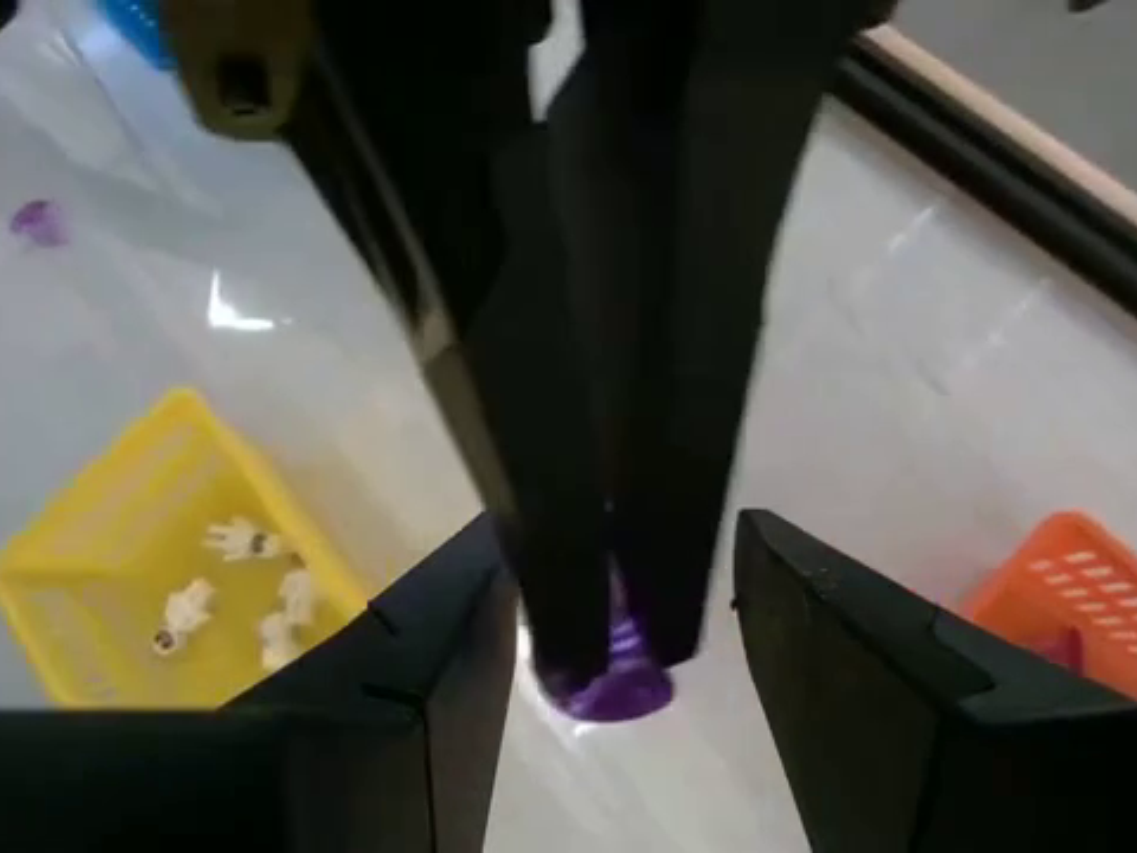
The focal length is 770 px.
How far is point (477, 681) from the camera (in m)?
0.08
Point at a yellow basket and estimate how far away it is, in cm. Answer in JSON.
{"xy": [84, 576], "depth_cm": 33.4}
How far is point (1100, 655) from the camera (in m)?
0.28
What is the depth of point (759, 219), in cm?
7.1
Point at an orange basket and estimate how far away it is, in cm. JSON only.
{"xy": [1078, 603], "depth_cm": 27.8}
